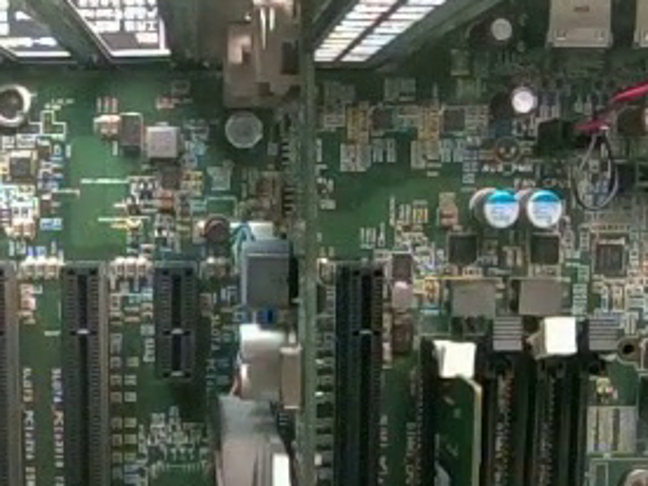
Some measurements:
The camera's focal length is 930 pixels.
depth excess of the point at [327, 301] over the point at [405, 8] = 8 centimetres
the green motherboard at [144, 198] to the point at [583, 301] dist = 10 centimetres
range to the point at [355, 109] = 21 centimetres
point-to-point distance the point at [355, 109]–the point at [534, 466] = 9 centimetres
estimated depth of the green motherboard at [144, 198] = 21 centimetres
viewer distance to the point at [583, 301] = 22 centimetres
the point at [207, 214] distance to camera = 21 centimetres
